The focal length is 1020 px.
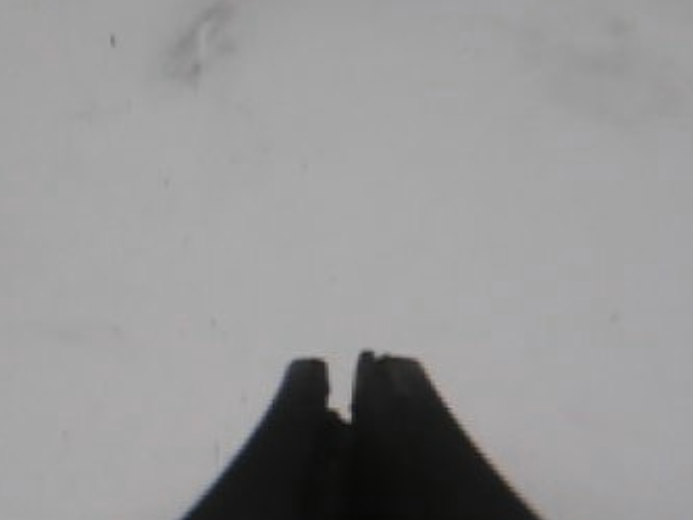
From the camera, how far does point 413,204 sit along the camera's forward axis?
0.997ft

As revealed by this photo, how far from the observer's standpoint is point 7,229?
11.73 inches

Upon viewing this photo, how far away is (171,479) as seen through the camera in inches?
11.01

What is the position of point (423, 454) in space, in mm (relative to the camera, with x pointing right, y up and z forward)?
(7, -18, 95)

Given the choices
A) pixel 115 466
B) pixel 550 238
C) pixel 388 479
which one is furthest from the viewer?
pixel 550 238

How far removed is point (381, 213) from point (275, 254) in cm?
3.4

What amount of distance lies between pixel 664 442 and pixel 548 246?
6.3cm

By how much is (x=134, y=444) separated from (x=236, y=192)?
0.254 ft

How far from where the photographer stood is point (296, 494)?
89 millimetres

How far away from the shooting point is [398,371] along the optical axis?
4.49 inches

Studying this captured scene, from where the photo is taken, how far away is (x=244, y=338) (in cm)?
29.1

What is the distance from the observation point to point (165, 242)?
29.9 centimetres

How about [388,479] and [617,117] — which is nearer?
[388,479]

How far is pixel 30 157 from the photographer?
30.5 centimetres

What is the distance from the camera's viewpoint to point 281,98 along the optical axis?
31.3cm

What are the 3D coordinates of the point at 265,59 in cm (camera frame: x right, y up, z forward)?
(-2.5, 6.3, 31.7)

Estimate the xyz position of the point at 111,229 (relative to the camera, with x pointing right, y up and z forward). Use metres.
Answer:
(-0.069, 0.009, 0.299)

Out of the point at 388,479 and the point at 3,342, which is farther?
the point at 3,342

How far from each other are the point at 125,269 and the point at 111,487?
0.06 metres

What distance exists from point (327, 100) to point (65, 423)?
0.397ft

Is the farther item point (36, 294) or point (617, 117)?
point (617, 117)

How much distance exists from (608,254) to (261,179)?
10.5cm

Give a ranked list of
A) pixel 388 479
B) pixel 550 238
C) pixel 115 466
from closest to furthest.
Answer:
pixel 388 479, pixel 115 466, pixel 550 238
